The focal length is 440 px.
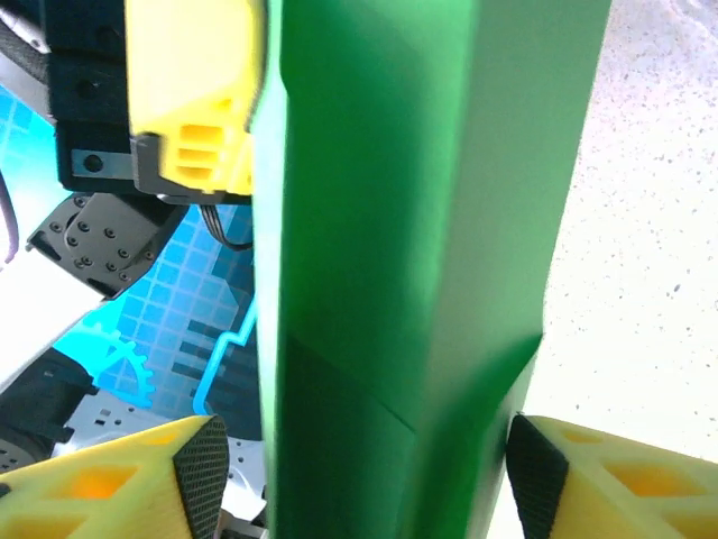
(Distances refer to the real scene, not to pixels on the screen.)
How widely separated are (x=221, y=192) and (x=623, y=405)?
283 millimetres

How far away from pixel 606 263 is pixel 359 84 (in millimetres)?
343

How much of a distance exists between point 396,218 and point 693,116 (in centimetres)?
37.0

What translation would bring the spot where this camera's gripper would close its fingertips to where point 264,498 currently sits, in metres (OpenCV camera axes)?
(-0.097, 0.186, 0.338)

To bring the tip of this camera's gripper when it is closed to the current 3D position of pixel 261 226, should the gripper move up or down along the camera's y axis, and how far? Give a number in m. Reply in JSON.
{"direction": "up", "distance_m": 0.043}

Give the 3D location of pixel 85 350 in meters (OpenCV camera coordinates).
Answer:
(-0.423, 0.118, 0.669)

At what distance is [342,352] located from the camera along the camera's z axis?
0.069 meters

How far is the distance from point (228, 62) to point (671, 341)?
0.983 feet

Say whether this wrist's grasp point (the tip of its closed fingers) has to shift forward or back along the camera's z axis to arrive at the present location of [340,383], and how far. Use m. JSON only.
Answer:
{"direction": "back", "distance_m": 0.022}

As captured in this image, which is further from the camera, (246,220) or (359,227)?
(246,220)

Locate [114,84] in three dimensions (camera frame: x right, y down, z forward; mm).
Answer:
(-79, -61, 140)

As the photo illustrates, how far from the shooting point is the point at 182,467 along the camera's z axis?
72mm

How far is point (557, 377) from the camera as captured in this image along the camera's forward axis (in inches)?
13.61

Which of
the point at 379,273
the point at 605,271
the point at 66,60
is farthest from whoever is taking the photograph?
the point at 605,271

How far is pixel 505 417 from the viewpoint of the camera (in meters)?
0.088

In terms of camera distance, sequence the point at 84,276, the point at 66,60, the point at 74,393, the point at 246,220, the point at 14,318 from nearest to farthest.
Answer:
the point at 66,60 → the point at 84,276 → the point at 14,318 → the point at 74,393 → the point at 246,220

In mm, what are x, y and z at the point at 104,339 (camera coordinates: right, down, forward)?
(-397, 102, 676)

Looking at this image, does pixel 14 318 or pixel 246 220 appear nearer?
pixel 14 318

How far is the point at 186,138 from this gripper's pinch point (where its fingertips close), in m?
0.079

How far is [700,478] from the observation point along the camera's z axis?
0.063 metres

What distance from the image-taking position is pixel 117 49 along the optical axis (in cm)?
13.7

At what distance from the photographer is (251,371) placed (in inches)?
30.67

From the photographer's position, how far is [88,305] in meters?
0.268

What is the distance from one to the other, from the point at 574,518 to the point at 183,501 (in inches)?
2.45

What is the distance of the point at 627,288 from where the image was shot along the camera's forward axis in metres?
0.316

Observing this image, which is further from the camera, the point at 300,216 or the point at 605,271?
the point at 605,271

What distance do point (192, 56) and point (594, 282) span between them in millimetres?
345
